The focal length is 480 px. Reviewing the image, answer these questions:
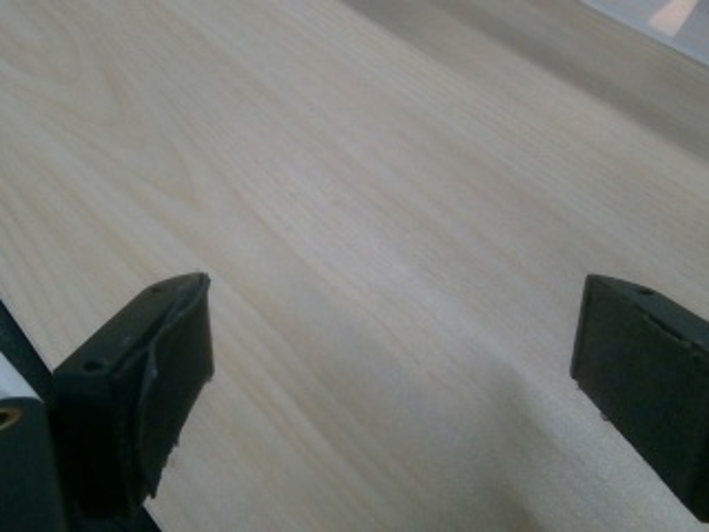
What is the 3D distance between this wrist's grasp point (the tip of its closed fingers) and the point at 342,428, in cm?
3.7

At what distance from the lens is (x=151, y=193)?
15.3cm

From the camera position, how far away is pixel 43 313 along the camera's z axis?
0.453 feet

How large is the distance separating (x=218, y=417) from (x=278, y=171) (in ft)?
0.25

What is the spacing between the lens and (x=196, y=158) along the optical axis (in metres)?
0.16

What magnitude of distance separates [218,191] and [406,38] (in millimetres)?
89

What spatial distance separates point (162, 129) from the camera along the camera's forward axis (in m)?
0.16

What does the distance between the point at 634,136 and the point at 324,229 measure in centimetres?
10.2

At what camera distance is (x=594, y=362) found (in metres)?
0.09

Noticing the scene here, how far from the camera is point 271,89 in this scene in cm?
16.8

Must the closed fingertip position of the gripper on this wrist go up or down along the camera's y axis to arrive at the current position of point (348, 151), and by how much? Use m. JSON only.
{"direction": "up", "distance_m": 0.043}

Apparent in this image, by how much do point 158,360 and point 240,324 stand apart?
6.4 centimetres

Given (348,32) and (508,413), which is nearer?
(508,413)

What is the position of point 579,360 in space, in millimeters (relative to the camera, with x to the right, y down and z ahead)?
(46, 19, 99)

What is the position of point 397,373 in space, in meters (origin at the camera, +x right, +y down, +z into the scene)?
(0.011, 0.028, 0.126)

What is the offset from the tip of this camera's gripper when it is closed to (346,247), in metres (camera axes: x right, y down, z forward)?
(-0.009, -0.012, 0.029)

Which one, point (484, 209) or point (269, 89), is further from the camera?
point (269, 89)

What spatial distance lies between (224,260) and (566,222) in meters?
0.10

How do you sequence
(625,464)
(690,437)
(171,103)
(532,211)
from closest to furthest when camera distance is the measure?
(690,437), (625,464), (532,211), (171,103)

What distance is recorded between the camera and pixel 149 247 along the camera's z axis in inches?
5.71

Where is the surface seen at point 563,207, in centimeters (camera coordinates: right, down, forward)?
(6.2, -1.7, 14.3)

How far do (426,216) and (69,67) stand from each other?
147mm

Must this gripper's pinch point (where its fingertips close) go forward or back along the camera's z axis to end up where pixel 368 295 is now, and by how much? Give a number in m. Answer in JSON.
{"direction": "forward", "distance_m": 0.023}

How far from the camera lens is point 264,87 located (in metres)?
0.17

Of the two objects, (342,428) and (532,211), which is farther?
(532,211)

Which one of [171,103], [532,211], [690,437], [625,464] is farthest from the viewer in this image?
[171,103]

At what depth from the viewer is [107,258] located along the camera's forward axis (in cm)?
14.4
